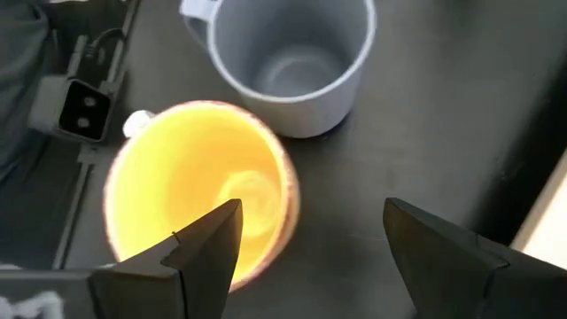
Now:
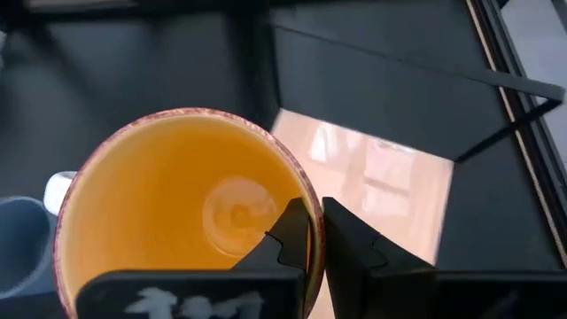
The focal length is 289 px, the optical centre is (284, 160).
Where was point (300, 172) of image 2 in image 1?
moved
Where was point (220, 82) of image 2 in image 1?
out of view
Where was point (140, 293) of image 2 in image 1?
on the gripper
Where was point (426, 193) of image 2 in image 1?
out of view
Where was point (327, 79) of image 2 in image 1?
out of view
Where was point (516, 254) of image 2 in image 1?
out of view
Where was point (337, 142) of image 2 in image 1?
out of view
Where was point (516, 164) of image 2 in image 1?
out of view
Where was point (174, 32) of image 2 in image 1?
out of view
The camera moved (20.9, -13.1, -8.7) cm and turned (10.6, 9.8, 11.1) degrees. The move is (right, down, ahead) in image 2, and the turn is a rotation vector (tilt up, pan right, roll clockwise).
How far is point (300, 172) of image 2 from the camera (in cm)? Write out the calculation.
In image 1: it moved, so can't triangulate
Depth ≈ 9.0 cm
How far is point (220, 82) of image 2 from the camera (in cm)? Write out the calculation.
In image 1: out of view, so can't triangulate
Depth ≈ 39.6 cm
